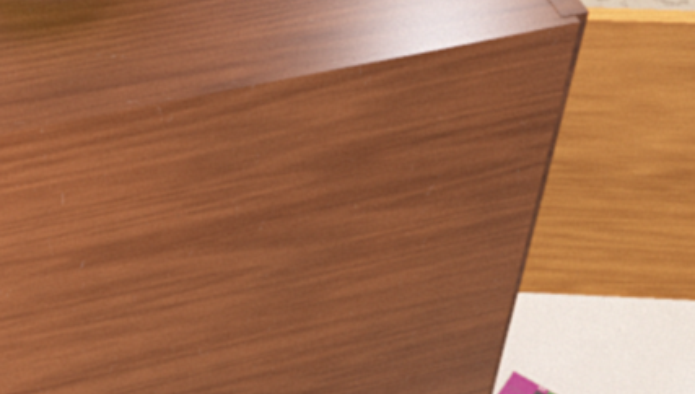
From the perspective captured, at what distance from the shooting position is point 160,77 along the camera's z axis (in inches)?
12.74

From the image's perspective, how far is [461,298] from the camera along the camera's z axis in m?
0.45

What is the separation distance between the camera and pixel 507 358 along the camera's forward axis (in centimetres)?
102.4

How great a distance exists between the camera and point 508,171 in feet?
1.29

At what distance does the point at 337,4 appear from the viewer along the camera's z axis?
352 mm

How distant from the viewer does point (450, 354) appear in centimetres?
48.1
